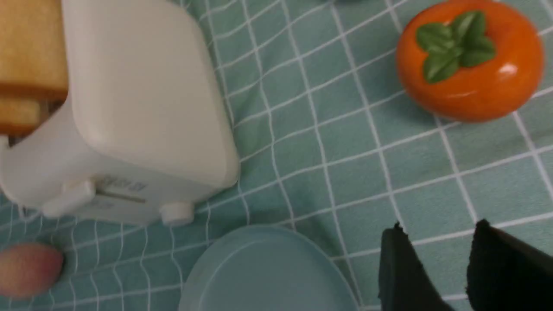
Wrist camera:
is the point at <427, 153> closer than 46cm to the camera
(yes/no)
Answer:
yes
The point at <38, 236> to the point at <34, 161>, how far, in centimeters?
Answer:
40.5cm
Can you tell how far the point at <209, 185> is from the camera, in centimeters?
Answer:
34.8cm
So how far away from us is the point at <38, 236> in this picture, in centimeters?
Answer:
62.1cm
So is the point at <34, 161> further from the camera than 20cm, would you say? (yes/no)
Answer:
yes
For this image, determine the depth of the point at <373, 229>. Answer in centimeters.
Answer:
30.4cm
